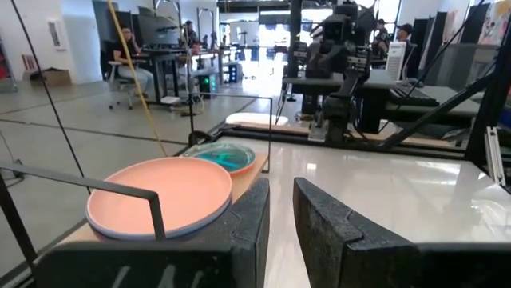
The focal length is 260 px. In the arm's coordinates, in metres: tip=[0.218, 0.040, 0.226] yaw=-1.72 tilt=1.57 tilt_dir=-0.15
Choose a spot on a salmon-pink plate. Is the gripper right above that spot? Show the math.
Salmon-pink plate: at (190, 182)
Where the gripper would land: below the picture
Gap right in the picture ≈ -0.123 m
Gap up in the picture ≈ 0.287 m
Picture right, in the arm's axes = (cos(yaw), sin(yaw)) = (cos(-1.72), sin(-1.72)) = (-0.149, -0.989)
Picture up, in the arm's axes = (-sin(yaw), cos(yaw)) = (0.989, -0.149)
Move = gap right × picture right + gap up × picture up = -0.123 × (-0.149, -0.989) + 0.287 × (0.989, -0.149) = (0.302, 0.079) m
Goal = tip + move = (0.218, 0.040) + (0.302, 0.079) = (0.520, 0.119) m
Distance to move = √(0.302² + 0.079²) = 0.312 m
Lined up (within 0.02 m)? 0.312 ≥ 0.02, so no
